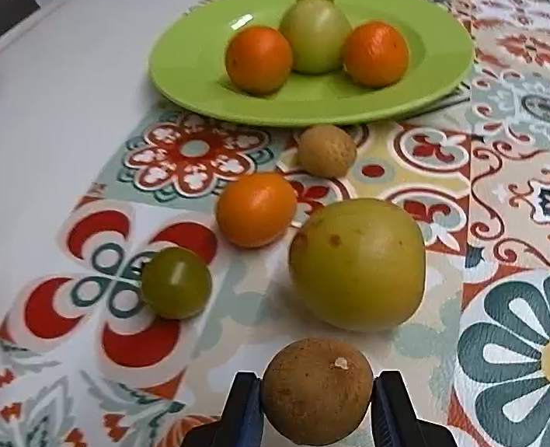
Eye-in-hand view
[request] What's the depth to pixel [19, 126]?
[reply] About 31.5 cm.
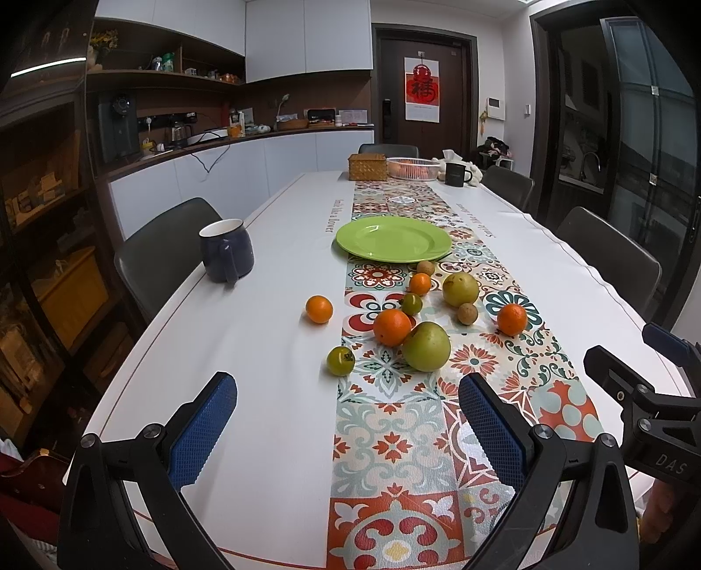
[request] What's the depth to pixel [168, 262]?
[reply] About 44.4 cm.
